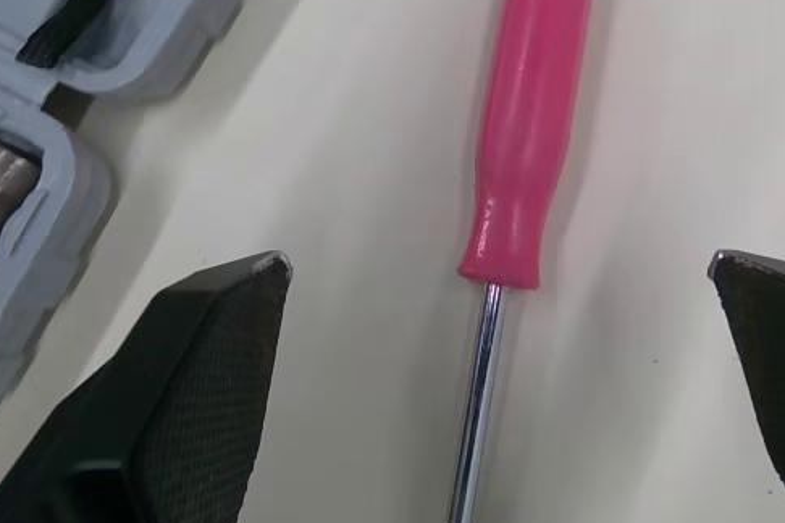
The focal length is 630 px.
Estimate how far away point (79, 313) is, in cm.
15.1
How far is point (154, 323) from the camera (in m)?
0.070
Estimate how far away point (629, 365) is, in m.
0.143
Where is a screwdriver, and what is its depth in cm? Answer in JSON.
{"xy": [538, 57], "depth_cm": 14.0}
